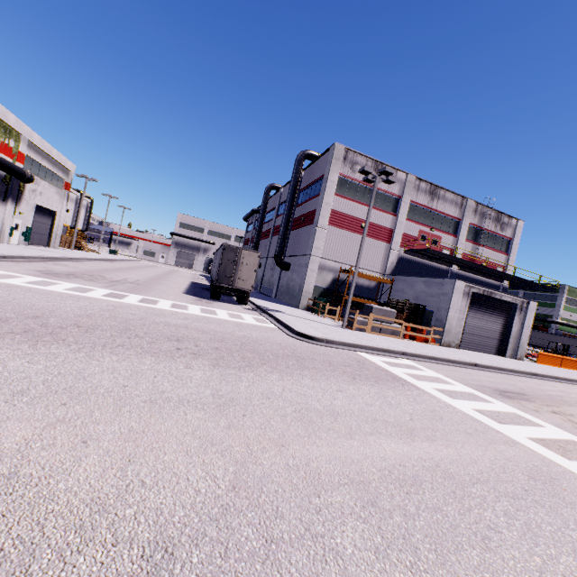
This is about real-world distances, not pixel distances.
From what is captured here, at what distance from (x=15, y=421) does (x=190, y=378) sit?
8.92 feet

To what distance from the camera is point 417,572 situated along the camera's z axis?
2.60 metres

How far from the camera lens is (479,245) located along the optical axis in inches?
1235

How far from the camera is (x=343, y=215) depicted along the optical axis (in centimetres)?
2631

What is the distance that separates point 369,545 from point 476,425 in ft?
17.7

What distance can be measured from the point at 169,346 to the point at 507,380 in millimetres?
15310

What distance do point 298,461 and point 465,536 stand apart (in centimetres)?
198

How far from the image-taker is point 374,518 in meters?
3.13

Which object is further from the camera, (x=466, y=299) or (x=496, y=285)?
(x=496, y=285)

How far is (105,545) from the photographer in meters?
2.23

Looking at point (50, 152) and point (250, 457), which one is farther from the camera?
point (50, 152)

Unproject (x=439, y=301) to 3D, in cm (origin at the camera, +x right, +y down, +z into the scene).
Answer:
(1117, 97, 2134)

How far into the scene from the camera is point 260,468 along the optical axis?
3.54 m

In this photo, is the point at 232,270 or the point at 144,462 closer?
the point at 144,462

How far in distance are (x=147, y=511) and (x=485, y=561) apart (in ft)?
11.0

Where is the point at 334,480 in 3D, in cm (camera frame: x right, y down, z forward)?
(58, 241, 362)

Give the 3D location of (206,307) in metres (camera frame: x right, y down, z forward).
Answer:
(-4.52, 1.06, 15.80)

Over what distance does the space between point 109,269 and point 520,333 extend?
3563 cm

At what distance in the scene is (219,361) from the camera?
23.6 ft

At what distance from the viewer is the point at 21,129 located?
25.8 m

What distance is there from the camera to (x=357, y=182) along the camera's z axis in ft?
86.7

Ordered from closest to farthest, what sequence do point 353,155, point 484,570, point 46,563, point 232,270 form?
point 46,563, point 484,570, point 232,270, point 353,155

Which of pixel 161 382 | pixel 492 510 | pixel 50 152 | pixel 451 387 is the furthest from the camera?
pixel 50 152
